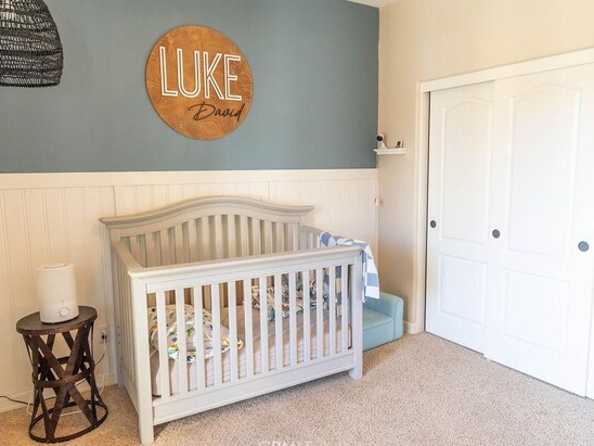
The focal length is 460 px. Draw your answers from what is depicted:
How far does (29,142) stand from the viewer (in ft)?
8.18

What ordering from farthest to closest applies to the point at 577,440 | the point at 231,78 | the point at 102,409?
1. the point at 231,78
2. the point at 102,409
3. the point at 577,440

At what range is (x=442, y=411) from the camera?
7.88 ft

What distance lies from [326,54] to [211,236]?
1.59 m

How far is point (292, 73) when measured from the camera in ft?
10.7

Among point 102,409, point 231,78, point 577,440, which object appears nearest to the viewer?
point 577,440

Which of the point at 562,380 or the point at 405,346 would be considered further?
the point at 405,346

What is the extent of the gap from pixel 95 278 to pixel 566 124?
282 cm

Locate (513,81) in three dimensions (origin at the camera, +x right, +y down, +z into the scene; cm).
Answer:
(131, -86, 273)

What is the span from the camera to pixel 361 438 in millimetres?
2183

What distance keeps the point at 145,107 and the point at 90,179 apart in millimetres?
531

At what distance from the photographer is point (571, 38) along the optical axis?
7.91ft

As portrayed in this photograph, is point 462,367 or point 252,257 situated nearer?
point 252,257

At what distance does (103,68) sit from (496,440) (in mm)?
2841

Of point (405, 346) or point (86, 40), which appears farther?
point (405, 346)

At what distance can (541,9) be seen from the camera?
2534 mm

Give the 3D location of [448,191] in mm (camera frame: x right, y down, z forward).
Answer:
(1087, -226, 3249)

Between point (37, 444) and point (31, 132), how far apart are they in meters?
1.56

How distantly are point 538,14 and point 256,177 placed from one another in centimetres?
197

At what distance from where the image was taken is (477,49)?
291 centimetres

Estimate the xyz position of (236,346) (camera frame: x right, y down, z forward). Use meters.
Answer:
(-0.31, 0.64, 2.38)

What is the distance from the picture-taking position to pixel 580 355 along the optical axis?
2523mm

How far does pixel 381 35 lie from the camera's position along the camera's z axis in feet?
11.8
